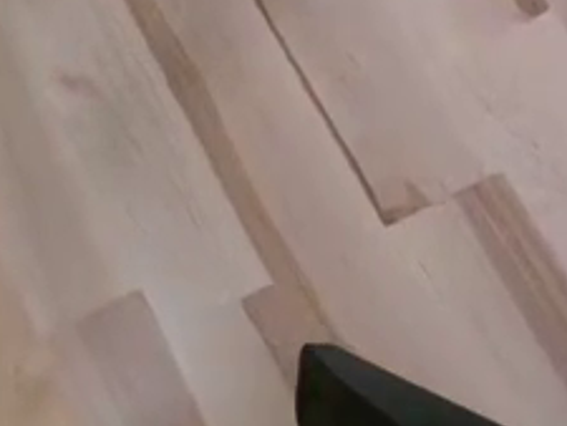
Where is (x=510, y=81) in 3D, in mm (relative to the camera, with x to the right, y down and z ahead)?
(76, -46, 317)

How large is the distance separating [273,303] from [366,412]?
8.32 inches

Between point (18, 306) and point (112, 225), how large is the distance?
0.155ft

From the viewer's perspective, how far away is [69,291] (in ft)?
0.984

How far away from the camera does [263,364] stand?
29.5 cm

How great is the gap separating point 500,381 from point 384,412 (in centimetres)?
21.9

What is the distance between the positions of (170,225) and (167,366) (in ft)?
0.171

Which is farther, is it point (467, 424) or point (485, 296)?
point (485, 296)

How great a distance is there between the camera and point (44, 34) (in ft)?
1.056

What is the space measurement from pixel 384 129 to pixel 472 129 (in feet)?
0.097

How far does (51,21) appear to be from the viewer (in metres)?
0.323

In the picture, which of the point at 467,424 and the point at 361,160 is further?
the point at 361,160

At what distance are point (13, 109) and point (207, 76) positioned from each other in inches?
3.07

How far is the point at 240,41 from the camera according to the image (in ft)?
1.053

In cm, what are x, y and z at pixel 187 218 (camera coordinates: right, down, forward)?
(-3.6, 0.2, 30.6)

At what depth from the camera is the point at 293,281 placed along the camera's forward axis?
0.989 ft

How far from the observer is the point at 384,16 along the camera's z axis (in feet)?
1.059

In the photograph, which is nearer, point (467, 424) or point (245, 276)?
point (467, 424)

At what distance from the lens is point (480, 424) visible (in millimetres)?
86

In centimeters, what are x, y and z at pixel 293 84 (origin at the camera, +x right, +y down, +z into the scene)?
(0.2, -4.8, 31.7)

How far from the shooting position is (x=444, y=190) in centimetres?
30.9
